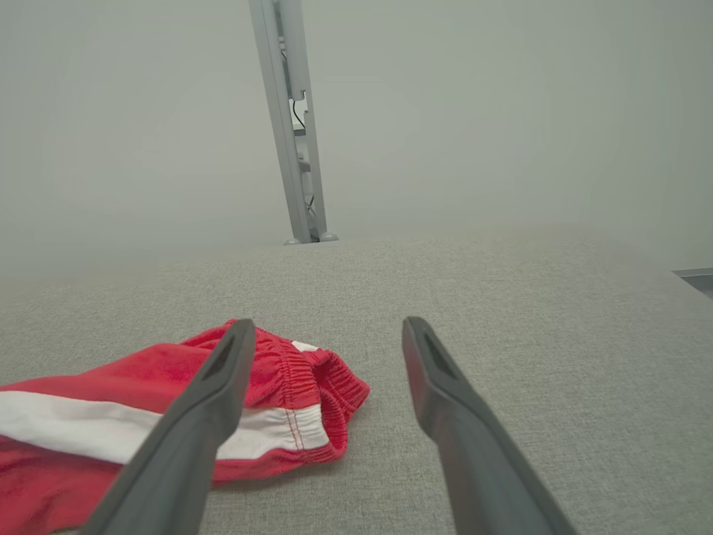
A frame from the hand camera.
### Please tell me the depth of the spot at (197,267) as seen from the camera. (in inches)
15.9 in

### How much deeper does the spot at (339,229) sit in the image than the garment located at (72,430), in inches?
23.6 in

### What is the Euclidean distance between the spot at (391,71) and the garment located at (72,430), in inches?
25.2 in

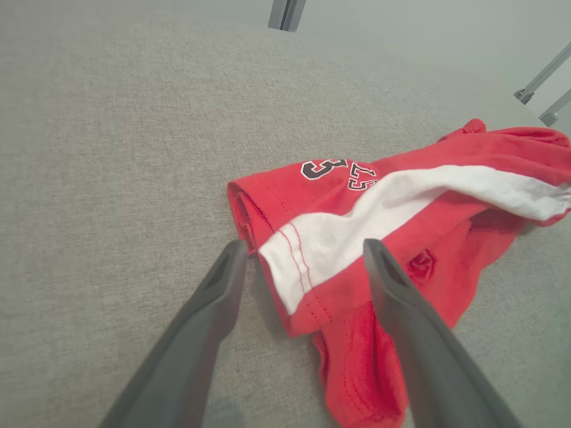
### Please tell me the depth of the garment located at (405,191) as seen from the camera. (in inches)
5.7 in

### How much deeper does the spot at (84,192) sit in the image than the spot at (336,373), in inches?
0.9 in

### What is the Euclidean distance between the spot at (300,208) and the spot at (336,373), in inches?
3.2 in

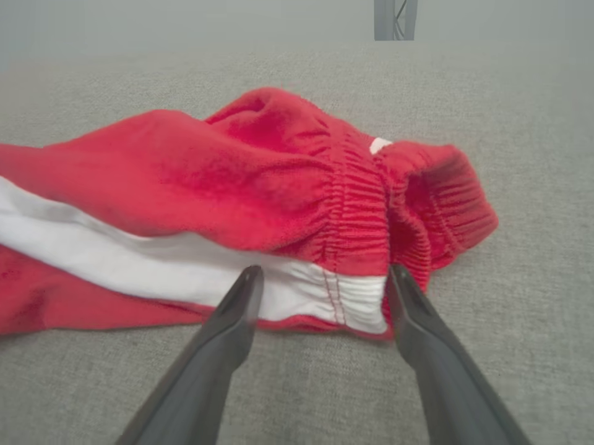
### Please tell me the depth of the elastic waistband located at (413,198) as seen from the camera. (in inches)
3.9 in

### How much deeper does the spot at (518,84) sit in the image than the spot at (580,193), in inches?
2.7 in

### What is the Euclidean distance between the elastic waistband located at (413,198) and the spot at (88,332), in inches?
5.6 in

